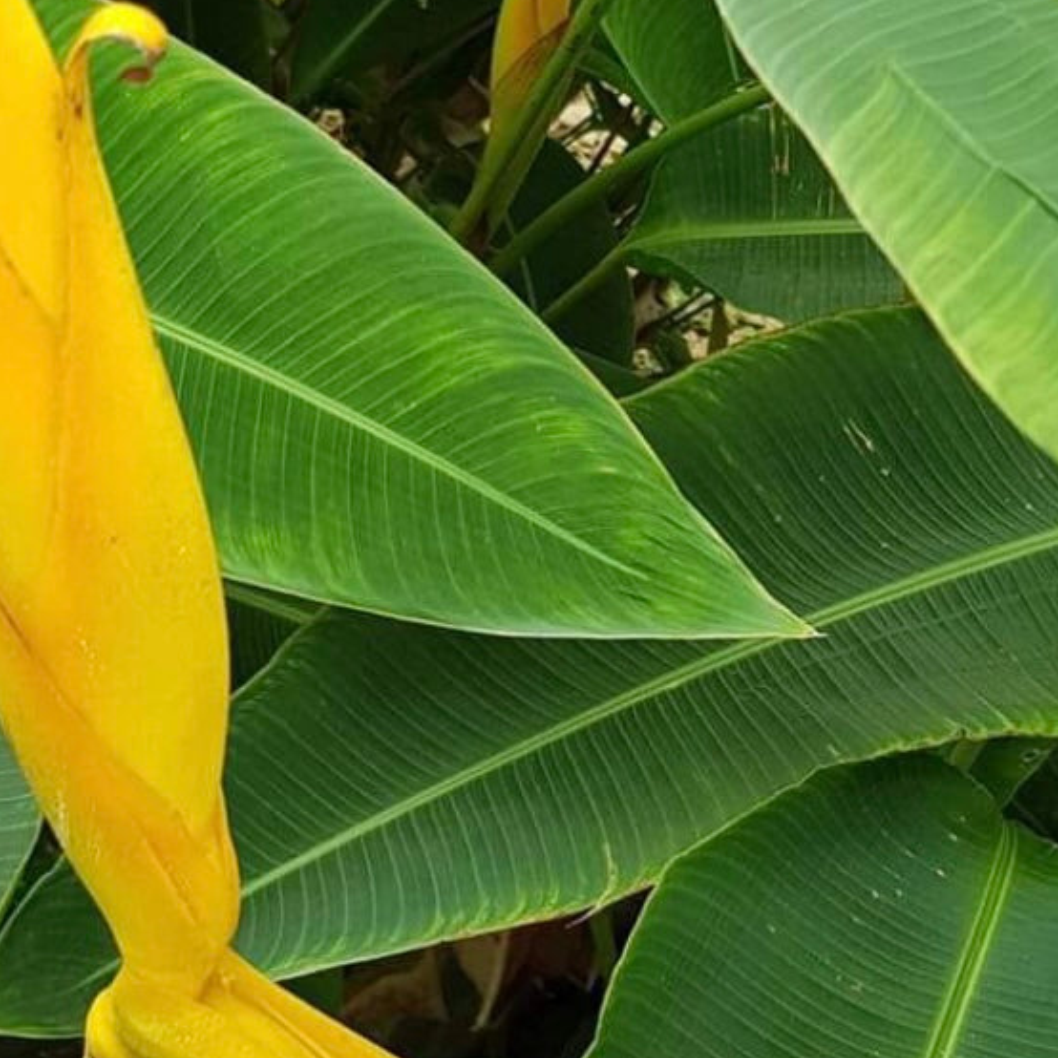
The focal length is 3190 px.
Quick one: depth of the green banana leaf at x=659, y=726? Somewhere near 1.046 m.
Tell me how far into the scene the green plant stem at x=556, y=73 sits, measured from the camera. 1.202 m or so.
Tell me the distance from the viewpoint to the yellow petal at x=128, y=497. About 0.695 m.
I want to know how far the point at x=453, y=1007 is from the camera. Depth: 1.652 m.
